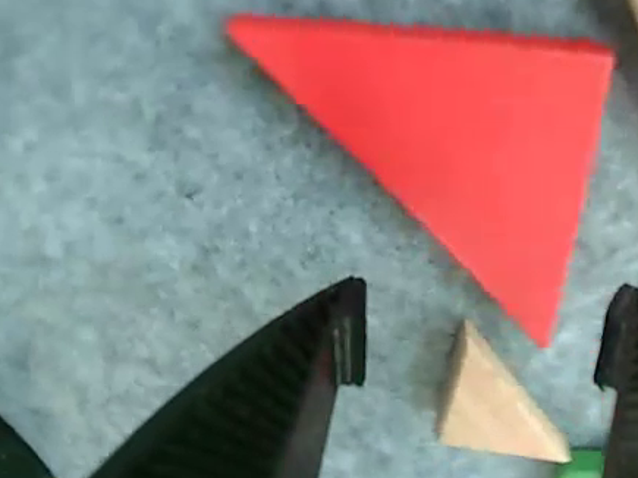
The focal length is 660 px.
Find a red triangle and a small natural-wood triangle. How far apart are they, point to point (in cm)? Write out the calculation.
Red triangle: pixel (464, 137), depth ≈ 11.9 cm
Small natural-wood triangle: pixel (496, 411), depth ≈ 15.6 cm
Gap across the image ≈ 6.3 cm
Depth gap = 15.6 − 11.9 = 3.7 cm
Total distance = √(gap across the image² + depth gap²) = √(6.3² + 3.7²) = 7.3 cm
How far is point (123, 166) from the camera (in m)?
0.137
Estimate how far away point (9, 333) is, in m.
0.160
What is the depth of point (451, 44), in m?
0.112
